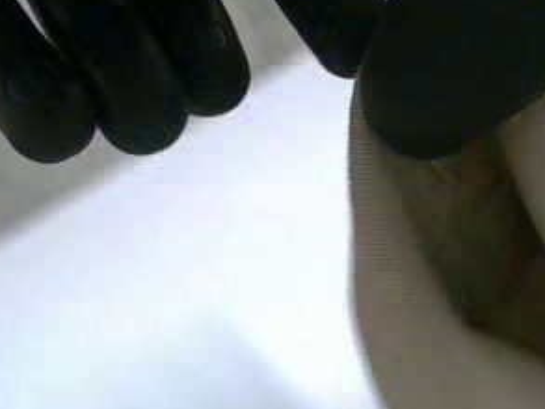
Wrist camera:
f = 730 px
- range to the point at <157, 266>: 0.434 m
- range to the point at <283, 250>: 0.390 m
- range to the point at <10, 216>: 0.611 m
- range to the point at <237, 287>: 0.378 m
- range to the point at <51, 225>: 0.580 m
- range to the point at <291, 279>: 0.363 m
